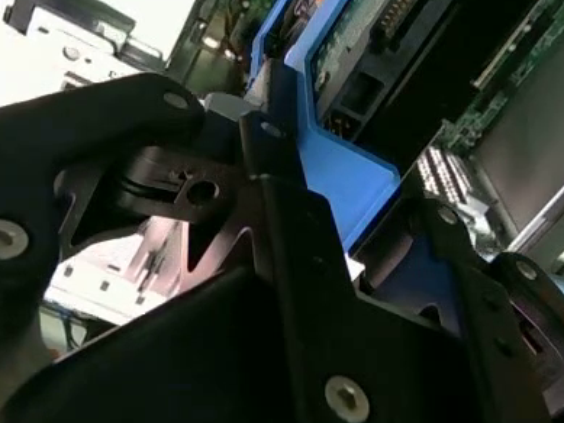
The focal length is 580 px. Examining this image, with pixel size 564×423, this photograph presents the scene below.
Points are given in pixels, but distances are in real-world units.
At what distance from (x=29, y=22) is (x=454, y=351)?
26.9 centimetres

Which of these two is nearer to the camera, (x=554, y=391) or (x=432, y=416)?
(x=432, y=416)

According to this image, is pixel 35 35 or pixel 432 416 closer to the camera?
pixel 432 416

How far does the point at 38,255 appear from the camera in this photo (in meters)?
0.069

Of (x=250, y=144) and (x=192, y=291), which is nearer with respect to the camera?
(x=192, y=291)

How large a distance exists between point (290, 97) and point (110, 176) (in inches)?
2.30

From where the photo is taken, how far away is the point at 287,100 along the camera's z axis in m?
0.142

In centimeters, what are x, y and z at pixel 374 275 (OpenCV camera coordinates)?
(2.1, 1.4, 13.0)

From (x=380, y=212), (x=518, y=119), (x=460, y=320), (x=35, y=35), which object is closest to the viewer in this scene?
(x=460, y=320)

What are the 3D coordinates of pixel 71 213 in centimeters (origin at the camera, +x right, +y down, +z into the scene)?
(-3.4, 0.0, 9.2)

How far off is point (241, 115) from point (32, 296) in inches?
2.55

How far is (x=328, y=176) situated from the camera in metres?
0.132

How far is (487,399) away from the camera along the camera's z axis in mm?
77

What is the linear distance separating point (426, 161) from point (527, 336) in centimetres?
33.5

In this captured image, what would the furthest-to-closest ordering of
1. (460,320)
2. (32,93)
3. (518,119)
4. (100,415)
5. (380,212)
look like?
(32,93), (518,119), (380,212), (460,320), (100,415)

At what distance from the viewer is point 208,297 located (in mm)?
79

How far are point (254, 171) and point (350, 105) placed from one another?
4.6 centimetres

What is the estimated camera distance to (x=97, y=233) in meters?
0.100

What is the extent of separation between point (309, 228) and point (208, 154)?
29 mm

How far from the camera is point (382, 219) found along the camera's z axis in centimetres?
13.6

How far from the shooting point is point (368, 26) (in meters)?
0.131

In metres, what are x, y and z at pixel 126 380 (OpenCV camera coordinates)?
(-0.017, 0.018, 0.064)

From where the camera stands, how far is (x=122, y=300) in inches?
24.39
